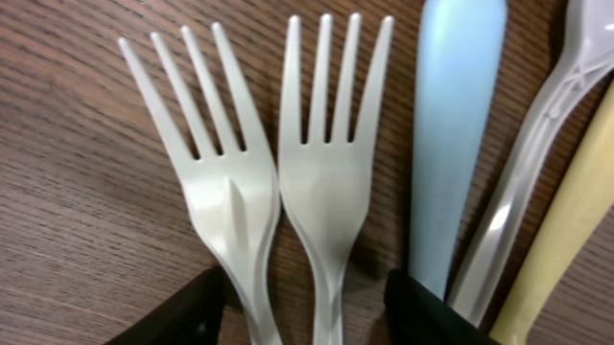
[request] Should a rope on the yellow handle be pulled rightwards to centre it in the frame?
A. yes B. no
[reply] B. no
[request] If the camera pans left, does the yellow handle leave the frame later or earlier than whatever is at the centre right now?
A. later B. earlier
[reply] B. earlier
